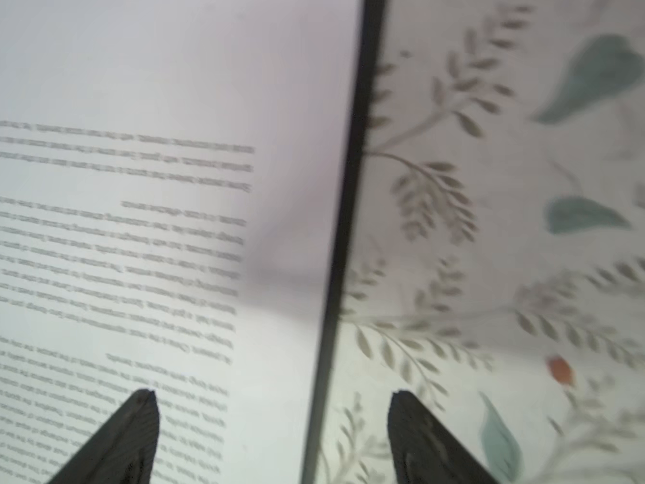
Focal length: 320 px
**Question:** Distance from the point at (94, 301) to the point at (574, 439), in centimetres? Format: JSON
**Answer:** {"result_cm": 18.8}

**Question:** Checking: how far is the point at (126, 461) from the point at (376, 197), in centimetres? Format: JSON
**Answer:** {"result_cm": 10.3}

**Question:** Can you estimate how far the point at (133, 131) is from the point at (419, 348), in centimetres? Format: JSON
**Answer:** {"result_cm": 13.7}

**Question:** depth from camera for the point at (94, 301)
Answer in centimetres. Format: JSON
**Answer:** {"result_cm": 13.1}

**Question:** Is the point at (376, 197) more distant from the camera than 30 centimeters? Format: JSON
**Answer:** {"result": false}

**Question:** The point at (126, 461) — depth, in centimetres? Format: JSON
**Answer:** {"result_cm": 7.3}

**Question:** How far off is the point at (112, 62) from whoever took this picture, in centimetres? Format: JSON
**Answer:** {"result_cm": 11.8}

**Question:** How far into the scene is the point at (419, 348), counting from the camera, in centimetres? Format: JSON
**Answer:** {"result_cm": 12.5}

